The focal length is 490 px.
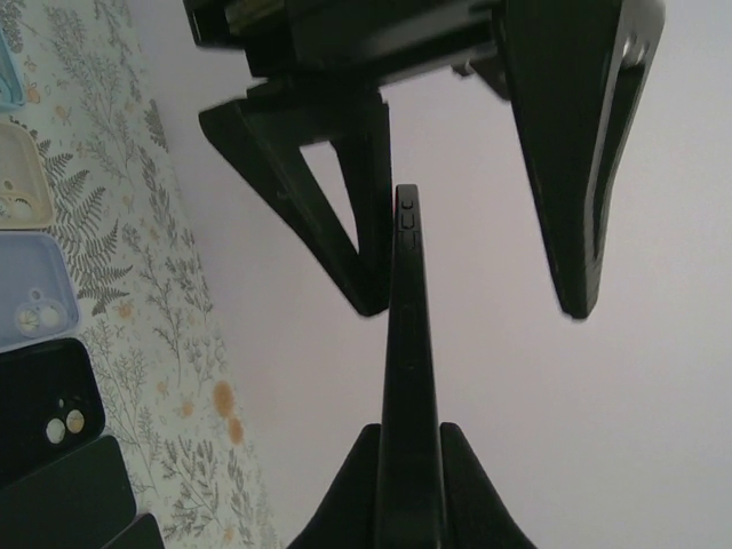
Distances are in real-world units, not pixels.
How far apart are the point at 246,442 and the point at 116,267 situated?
0.26 meters

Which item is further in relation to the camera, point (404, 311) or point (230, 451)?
point (230, 451)

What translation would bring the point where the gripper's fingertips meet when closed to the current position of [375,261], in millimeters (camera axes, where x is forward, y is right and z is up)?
(71, -6, 39)

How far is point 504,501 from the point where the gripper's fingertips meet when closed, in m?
0.52

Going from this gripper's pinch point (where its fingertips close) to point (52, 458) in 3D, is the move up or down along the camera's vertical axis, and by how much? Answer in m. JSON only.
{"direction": "down", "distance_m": 0.086}

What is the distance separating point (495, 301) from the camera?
0.52m

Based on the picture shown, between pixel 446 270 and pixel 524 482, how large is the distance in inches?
10.04

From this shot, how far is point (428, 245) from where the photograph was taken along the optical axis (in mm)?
526

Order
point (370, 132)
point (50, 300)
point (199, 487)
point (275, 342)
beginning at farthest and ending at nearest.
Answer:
point (275, 342) → point (199, 487) → point (50, 300) → point (370, 132)

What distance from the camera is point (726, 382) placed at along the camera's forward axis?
0.48m

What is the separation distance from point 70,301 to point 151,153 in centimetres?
21.0

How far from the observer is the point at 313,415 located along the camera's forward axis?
0.57m

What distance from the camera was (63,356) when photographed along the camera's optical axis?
1.199ft

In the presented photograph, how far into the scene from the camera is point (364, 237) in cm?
16.9

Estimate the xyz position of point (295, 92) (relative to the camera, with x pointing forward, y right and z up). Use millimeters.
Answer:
(145, -20, 53)

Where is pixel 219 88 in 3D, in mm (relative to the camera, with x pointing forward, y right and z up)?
(549, -159, 202)

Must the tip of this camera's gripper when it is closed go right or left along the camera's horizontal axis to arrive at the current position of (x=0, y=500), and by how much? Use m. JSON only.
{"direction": "left", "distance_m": 0.220}

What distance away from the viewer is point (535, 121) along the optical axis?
0.09m

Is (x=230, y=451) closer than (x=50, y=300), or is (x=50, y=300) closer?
(x=50, y=300)

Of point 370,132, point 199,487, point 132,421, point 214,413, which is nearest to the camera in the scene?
point 370,132

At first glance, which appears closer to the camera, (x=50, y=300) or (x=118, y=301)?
(x=50, y=300)

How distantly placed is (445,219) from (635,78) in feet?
1.32

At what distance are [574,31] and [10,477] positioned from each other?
373mm

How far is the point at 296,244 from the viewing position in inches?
21.80

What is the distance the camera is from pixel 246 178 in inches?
5.64

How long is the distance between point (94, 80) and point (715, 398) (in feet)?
2.26

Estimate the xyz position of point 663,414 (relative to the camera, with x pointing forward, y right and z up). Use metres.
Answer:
(0.496, 0.318, -0.150)
